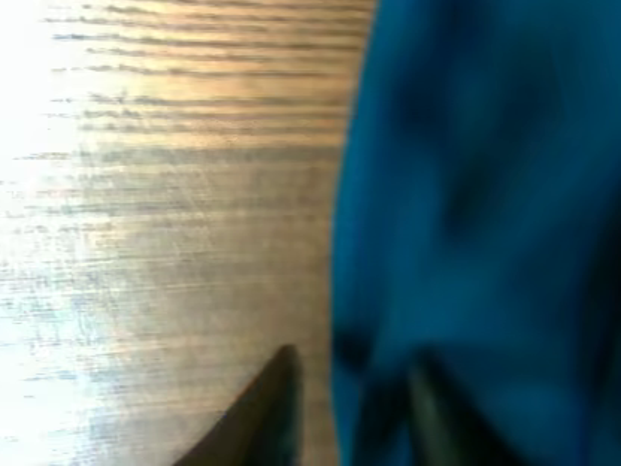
Question: how far from the teal garment @ (585,218) are the gripper tips right now
(in cm) Digits only.
Answer: 7

